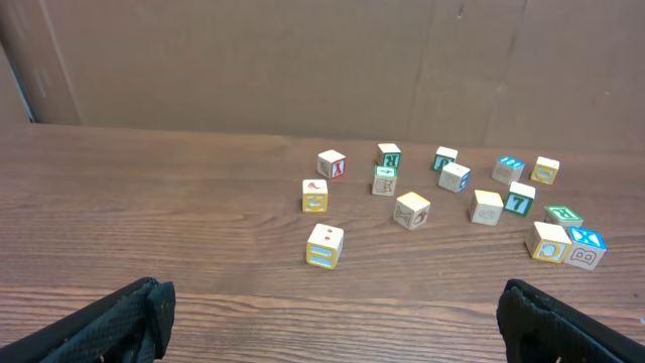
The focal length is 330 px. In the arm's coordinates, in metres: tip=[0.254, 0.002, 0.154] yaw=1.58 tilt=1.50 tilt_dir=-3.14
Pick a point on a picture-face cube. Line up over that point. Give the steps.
Picture-face cube: at (326, 238)
Where the gripper would land: below the picture
Error right in the picture ≈ 0.012 m
Error up in the picture ≈ 0.189 m
Picture right, in the arm's axes = (cos(yaw), sin(yaw)) = (cos(1.58), sin(1.58)) = (-0.009, 1.000)
Picture up, in the arm's axes = (-sin(yaw), cos(yaw)) = (-1.000, -0.009)
Move = error right * picture right + error up * picture up = 0.012 * (-0.009, 1.000) + 0.189 * (-1.000, -0.009) = (-0.189, 0.010) m
Goal = tip + move = (0.254, 0.002) + (-0.189, 0.010) = (0.065, 0.012) m
Length of the move = sqrt((-0.189)^2 + 0.010^2) = 0.189 m
Lined up before the move (within 0.02 m)? 0.189 >= 0.02, so no
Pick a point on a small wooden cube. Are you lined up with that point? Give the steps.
Small wooden cube: at (413, 206)
Where the gripper would land: below the picture
Error right in the picture ≈ 0.114 m
Error up in the picture ≈ 0.252 m
Picture right, in the arm's axes = (cos(yaw), sin(yaw)) = (cos(1.58), sin(1.58)) = (-0.009, 1.000)
Picture up, in the arm's axes = (-sin(yaw), cos(yaw)) = (-1.000, -0.009)
Move = error right * picture right + error up * picture up = 0.114 * (-0.009, 1.000) + 0.252 * (-1.000, -0.009) = (-0.253, 0.112) m
Goal = tip + move = (0.254, 0.002) + (-0.253, 0.112) = (0.001, 0.114) m
Length of the move = sqrt((-0.253)^2 + 0.112^2) = 0.277 m
Lined up (within 0.02 m)? 0.277 >= 0.02, so no
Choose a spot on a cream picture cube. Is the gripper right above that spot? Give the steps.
Cream picture cube: at (487, 205)
Where the gripper would land: below the picture
Error right in the picture ≈ 0.208 m
Error up in the picture ≈ 0.263 m
Picture right, in the arm's axes = (cos(yaw), sin(yaw)) = (cos(1.58), sin(1.58)) = (-0.009, 1.000)
Picture up, in the arm's axes = (-sin(yaw), cos(yaw)) = (-1.000, -0.009)
Move = error right * picture right + error up * picture up = 0.208 * (-0.009, 1.000) + 0.263 * (-1.000, -0.009) = (-0.265, 0.206) m
Goal = tip + move = (0.254, 0.002) + (-0.265, 0.206) = (-0.011, 0.208) m
Length of the move = sqrt((-0.265)^2 + 0.206^2) = 0.336 m
Lined up (within 0.02 m)? 0.336 >= 0.02, so no
